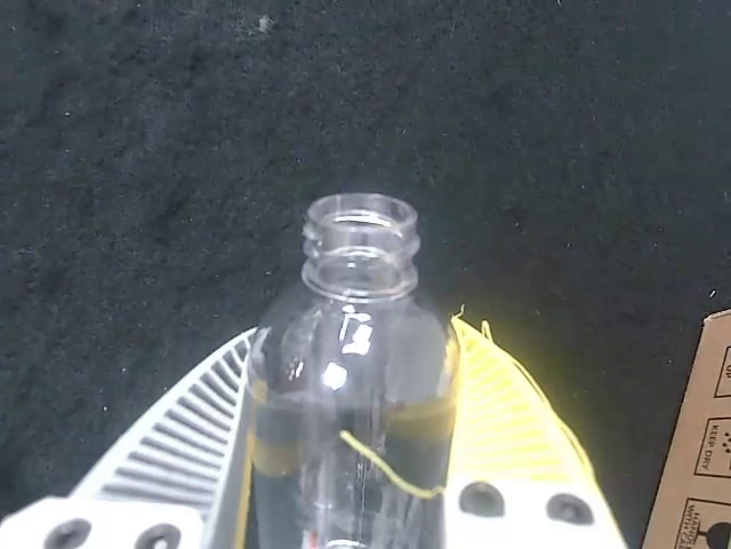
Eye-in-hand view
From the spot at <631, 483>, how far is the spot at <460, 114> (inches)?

Approximately 6.3 in

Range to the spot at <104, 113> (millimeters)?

Approximately 195 mm

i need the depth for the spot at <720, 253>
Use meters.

Approximately 0.233 m

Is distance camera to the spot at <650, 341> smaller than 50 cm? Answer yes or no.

Yes

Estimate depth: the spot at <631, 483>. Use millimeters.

Approximately 193 mm

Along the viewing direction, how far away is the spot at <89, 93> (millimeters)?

Approximately 196 mm

